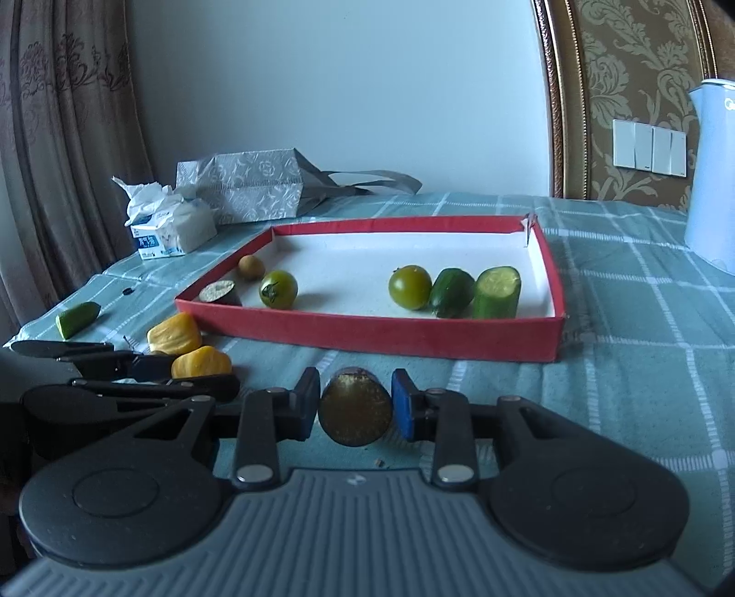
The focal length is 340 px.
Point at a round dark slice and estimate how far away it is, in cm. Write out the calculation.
Pixel: (356, 409)
Endpoints: (324, 431), (383, 386)
Size in the image = sqrt((383 - 324)^2 + (431 - 386)^2) = 74 px
Real size ≈ 2.8 cm
Distance from the camera = focal length * real size / size in the image = 340 * 2.8 / 74 = 12.9 cm
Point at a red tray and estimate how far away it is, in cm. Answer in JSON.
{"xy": [368, 333], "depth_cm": 22.0}
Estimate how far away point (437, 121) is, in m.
0.651
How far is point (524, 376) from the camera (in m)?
0.187
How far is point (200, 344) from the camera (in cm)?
26.5
